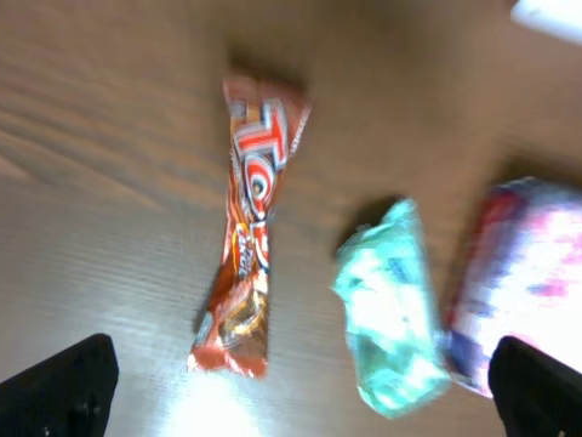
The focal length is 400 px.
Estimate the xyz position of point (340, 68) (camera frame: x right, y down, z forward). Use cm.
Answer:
(3.1, -9.3, 24.5)

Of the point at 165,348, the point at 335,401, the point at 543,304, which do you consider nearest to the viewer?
the point at 543,304

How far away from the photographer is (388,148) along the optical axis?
0.255m

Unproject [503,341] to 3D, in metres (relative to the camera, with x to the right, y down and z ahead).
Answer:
(0.050, 0.029, 0.090)

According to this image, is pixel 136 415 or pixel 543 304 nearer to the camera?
pixel 543 304

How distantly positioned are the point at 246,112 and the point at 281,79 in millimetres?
48

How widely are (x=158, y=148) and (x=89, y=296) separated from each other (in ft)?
0.323

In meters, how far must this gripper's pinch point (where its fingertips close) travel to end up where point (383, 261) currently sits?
0.148

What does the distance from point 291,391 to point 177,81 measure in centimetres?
21.1

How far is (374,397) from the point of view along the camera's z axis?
23.4cm

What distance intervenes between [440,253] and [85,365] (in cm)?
23.5

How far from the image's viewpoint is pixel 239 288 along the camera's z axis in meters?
0.230

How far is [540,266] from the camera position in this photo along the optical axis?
21.9cm

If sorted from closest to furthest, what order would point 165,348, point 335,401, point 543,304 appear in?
point 543,304, point 165,348, point 335,401

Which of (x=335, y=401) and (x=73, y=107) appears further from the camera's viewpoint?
(x=335, y=401)

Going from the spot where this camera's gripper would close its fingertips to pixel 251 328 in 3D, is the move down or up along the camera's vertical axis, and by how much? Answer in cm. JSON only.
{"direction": "down", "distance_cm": 3.0}

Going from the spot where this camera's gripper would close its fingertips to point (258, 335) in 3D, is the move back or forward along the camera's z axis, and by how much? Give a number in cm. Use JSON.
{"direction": "forward", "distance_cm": 14.3}

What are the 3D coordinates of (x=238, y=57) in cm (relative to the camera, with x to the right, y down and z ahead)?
(-3.1, -9.6, 23.6)

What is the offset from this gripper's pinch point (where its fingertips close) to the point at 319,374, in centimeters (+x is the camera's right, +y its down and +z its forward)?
(1.8, 7.2, 17.2)

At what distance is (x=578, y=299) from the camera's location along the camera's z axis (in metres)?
0.219

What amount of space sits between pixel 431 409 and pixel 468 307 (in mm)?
94

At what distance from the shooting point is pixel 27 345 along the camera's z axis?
9.27 inches

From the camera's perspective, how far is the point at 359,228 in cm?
25.9

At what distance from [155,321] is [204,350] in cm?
3.7

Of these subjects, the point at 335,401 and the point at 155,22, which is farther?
the point at 335,401

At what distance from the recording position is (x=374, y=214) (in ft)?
0.852

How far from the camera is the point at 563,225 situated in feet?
0.718
